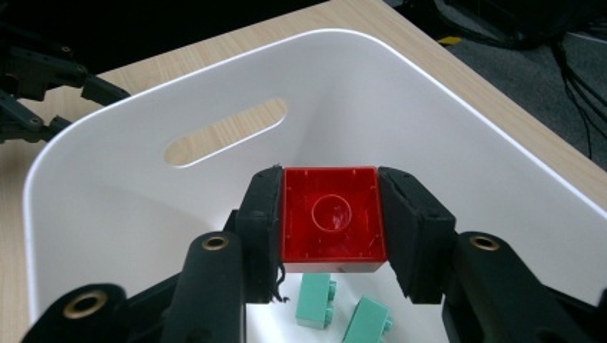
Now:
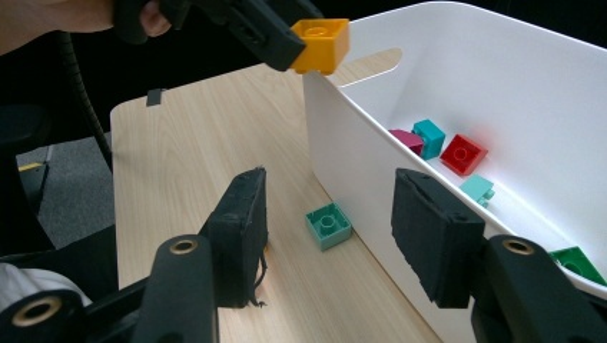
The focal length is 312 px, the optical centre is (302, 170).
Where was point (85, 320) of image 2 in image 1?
on the gripper
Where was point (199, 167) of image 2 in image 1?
[20, 253]
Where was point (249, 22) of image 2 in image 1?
moved
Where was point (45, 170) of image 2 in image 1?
out of view
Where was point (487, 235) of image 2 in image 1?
on the gripper
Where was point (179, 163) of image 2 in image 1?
out of view
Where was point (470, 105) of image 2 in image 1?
hidden
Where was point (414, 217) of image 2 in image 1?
on the gripper
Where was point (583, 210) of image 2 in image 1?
out of view
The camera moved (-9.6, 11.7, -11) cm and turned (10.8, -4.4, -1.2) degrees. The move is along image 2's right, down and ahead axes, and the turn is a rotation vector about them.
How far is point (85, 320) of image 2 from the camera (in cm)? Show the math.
Same point in image 1: it moves with the camera, so can't triangulate
Depth ≈ 5.8 cm
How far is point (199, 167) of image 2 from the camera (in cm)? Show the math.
Same point in image 1: (20, 253)
Lens distortion: small
Without the rotation = (20, 253) rotated by (-10.8, 4.4, 1.2) degrees = (42, 306)
Disparity in x = 42 - 199 = -157 px
Pixels from centre = 42 - 302 = -260 px
Depth = (focal length * move right - pixels from centre * move ahead) / disparity = (312 * (-9.6) - (-260) * (-11)) / (-157) = (-2995.2 - 2860) / (-157) = -5855.2 / (-157) = 37.3 cm
